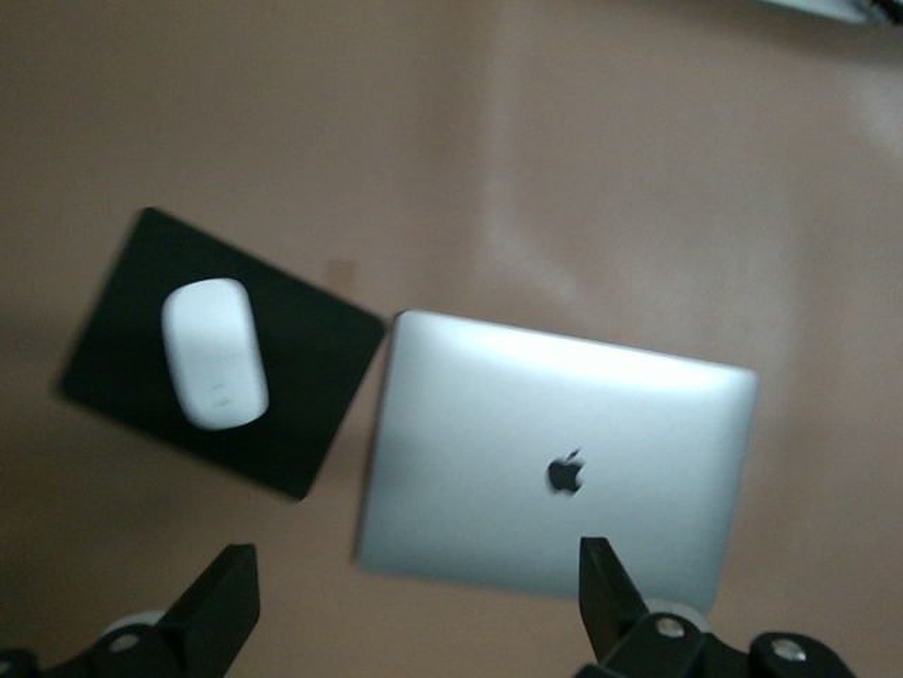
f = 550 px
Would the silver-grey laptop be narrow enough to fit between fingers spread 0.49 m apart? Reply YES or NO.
YES.
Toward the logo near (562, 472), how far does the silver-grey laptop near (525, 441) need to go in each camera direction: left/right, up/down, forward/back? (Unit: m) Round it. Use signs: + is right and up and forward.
(+0.03, -0.03, +0.00)
